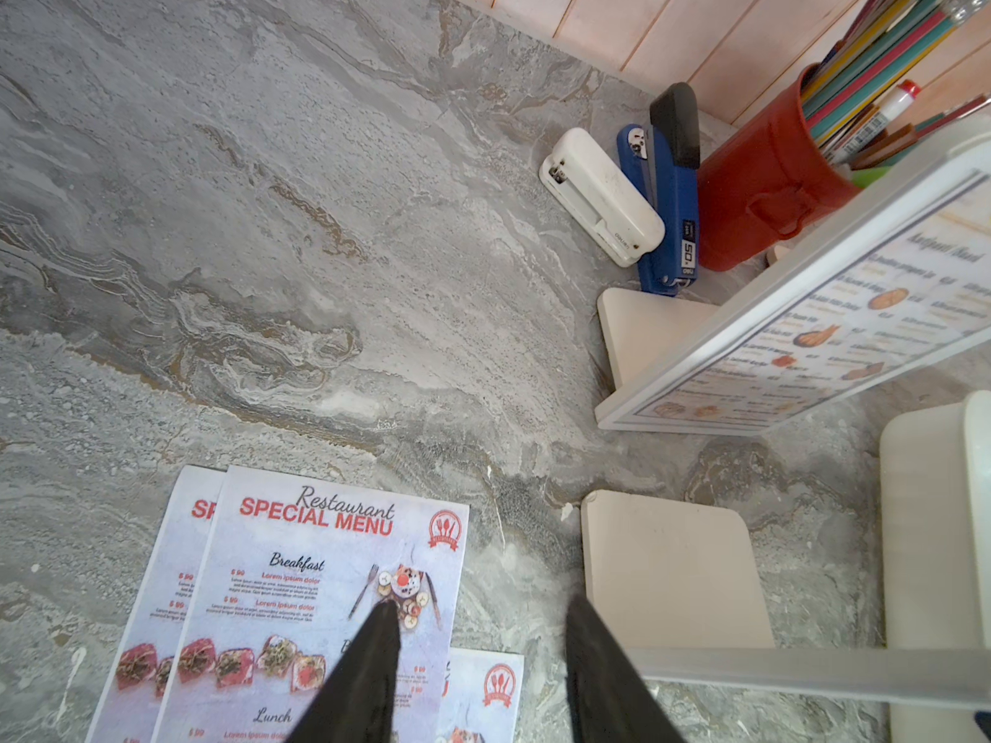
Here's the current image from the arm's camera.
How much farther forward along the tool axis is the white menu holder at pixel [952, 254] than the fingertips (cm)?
11
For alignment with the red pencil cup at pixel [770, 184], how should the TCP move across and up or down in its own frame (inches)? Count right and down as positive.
[8, -3]
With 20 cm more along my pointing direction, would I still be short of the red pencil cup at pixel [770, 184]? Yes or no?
yes
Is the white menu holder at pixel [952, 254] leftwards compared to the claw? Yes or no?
no
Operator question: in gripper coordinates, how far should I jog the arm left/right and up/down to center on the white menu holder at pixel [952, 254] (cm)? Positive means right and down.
[19, -5]
